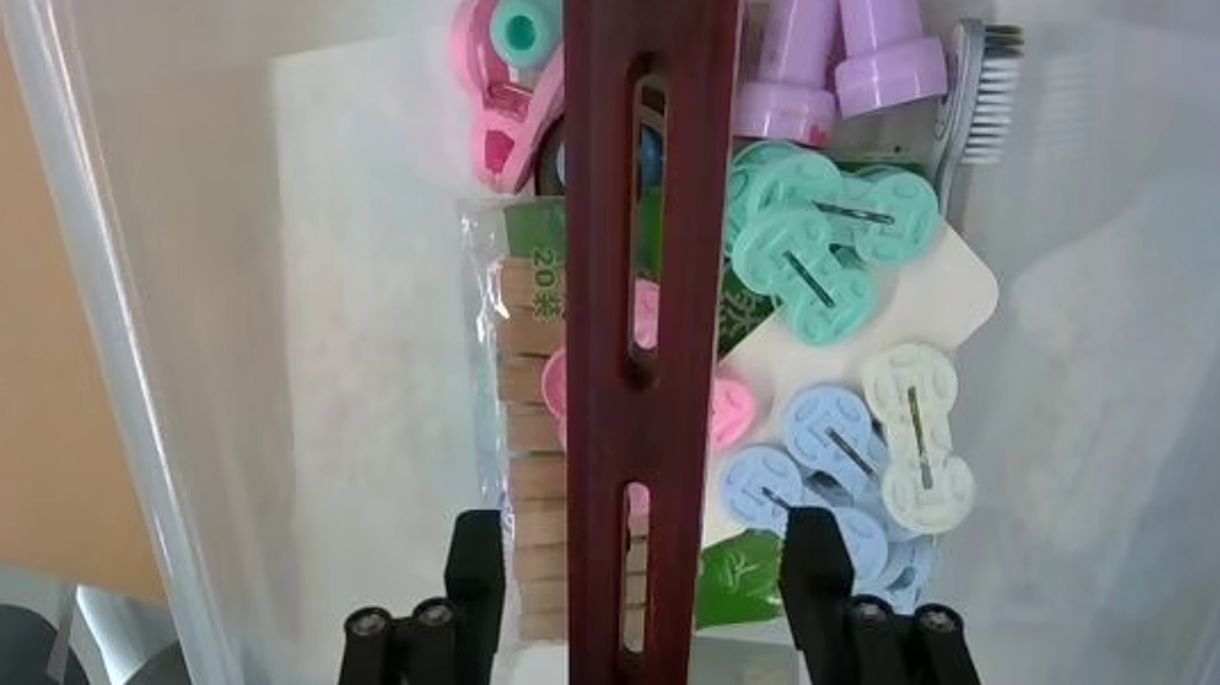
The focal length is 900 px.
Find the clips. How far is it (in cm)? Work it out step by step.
Pixel: (827, 244)
Opposite edges: (804, 339), (843, 168)
Span in the image = √((843 - 804)² + (339 - 168)²) = 175 px
True span ≈ 4.5 cm
Depth = focal length × true span / span in the image = 900 × 4.5 / 175 = 23.1 cm
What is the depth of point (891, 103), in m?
0.230
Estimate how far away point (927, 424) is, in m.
0.253
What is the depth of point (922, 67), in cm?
22.4
